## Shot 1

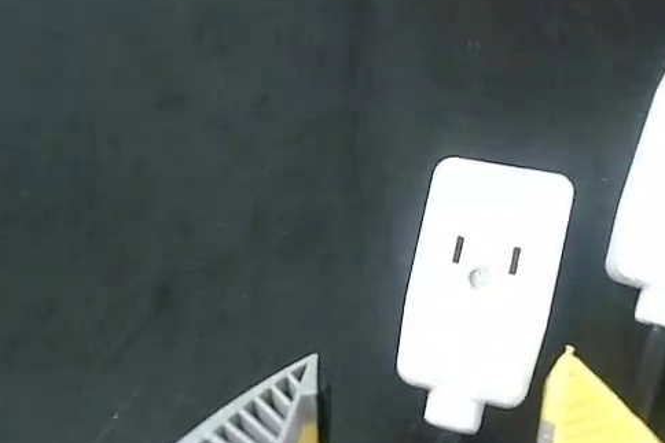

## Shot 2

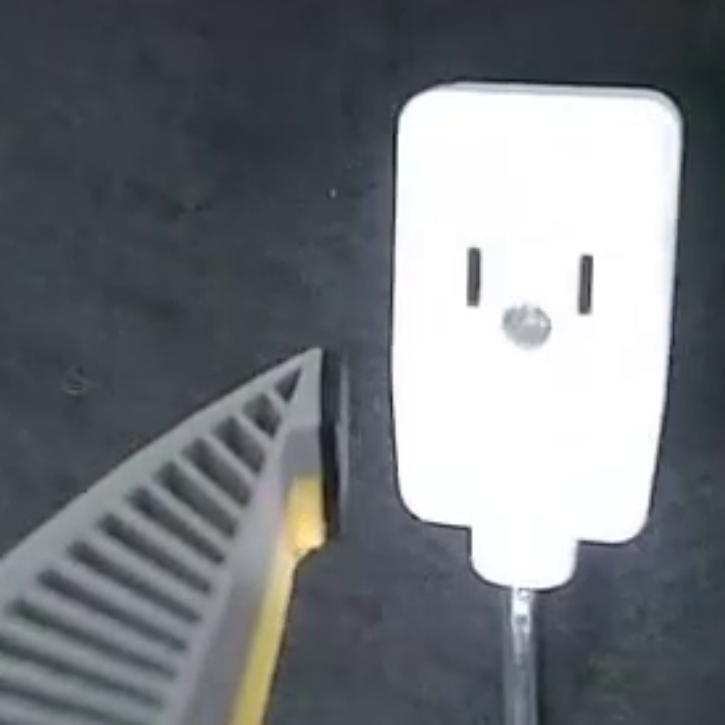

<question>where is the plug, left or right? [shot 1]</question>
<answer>Right.</answer>
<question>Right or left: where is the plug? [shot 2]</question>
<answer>Right.</answer>
